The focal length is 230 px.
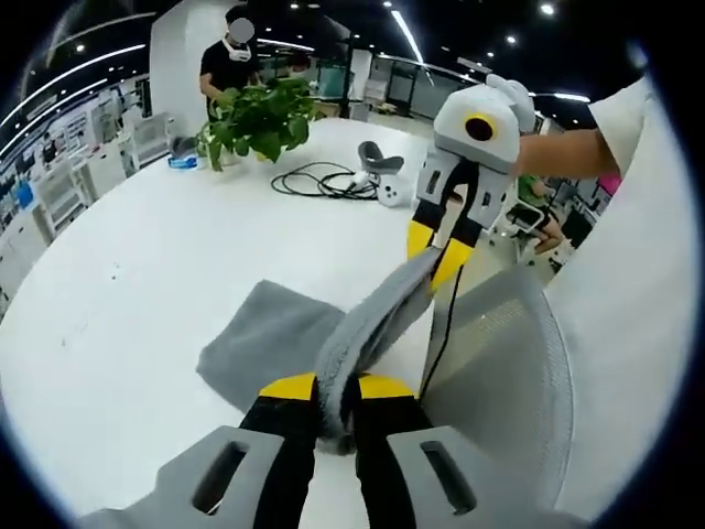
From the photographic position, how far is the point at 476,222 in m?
0.171

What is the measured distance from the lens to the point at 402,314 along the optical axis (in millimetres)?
151

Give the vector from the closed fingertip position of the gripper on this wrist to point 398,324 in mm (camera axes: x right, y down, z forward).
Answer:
(36, -15, 23)

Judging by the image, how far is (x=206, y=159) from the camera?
639mm

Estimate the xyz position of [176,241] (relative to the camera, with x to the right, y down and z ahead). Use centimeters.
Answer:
(-36.6, -6.0, 40.6)

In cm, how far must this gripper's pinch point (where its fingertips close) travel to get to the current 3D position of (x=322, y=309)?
20.9

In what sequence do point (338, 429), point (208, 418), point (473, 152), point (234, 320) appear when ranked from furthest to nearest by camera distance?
1. point (234, 320)
2. point (208, 418)
3. point (473, 152)
4. point (338, 429)

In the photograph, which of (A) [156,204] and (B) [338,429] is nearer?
(B) [338,429]

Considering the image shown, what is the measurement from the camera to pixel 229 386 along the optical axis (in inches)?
9.63

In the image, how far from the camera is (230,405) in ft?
0.752

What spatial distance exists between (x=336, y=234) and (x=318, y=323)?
226mm

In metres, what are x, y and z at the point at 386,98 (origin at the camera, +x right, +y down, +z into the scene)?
(1.087, -4.694, 5.107)

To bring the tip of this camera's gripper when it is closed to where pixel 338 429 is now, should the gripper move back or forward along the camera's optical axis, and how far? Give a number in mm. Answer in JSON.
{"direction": "back", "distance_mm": 41}

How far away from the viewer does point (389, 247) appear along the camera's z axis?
0.480 meters

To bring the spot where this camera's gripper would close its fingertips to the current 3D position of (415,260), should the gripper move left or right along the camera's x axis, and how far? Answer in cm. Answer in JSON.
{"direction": "right", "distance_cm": 5.4}

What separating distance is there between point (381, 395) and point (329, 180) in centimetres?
66.4

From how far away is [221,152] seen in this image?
2.006 feet

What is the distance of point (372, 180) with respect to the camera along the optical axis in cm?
68.3

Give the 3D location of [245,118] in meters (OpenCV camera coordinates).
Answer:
(-0.271, -0.405, 0.488)

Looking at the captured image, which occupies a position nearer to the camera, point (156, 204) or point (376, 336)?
point (376, 336)

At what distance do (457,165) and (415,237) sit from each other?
8.6 centimetres

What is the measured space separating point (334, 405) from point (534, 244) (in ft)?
8.009

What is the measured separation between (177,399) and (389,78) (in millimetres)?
7079

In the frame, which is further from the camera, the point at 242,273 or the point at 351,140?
the point at 351,140

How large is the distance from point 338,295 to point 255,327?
0.463 ft

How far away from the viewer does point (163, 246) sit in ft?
1.286

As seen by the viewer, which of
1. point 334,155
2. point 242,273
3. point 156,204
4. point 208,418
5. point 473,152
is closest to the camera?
point 473,152
